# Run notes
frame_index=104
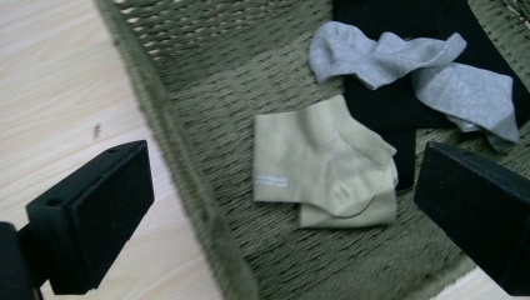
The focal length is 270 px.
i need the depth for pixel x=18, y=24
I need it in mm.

About 303 millimeters from the camera.

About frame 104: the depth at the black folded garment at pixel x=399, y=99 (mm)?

That's 253 millimeters.

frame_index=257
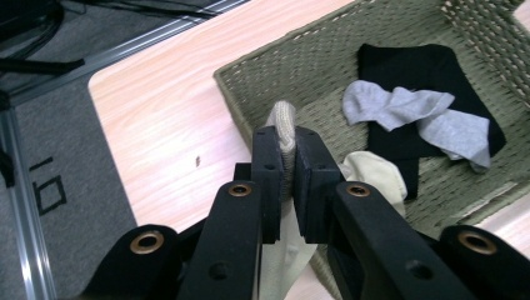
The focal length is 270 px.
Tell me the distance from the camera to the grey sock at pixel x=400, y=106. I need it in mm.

Maybe 363 millimeters.

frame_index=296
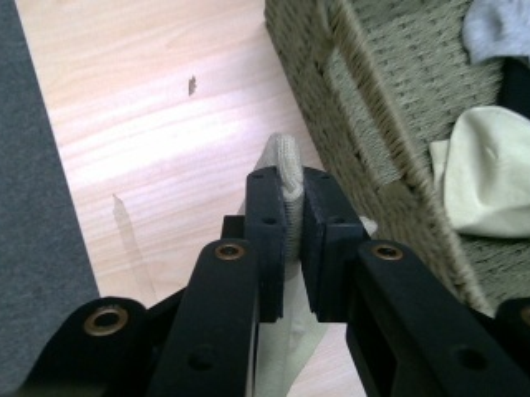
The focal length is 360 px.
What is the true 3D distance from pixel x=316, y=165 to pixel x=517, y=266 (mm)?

~166 millimeters

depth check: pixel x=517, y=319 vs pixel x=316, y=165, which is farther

Pixel x=316, y=165, by depth.

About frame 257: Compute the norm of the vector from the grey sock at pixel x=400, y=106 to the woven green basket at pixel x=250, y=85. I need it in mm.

My estimate is 202 millimeters.

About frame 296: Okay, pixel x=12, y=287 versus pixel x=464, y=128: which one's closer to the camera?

I'd say pixel x=464, y=128.

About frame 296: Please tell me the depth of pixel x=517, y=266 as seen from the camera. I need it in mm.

The camera is 264 millimeters from pixel x=517, y=266.

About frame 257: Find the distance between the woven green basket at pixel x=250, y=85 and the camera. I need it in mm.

353 millimeters.

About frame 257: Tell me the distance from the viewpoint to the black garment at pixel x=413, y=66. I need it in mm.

The black garment at pixel x=413, y=66 sits about 403 millimeters away.

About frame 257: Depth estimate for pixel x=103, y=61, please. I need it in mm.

Estimated at 1232 millimeters.

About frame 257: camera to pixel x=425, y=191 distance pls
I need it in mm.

That's 360 millimeters.

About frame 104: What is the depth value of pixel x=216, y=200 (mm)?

243 millimeters.

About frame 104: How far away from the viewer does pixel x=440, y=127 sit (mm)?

It's 253 millimeters away.

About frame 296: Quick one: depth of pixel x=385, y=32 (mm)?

I'd estimate 294 millimeters.

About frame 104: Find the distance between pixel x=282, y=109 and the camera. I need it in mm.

Approximately 268 millimeters.

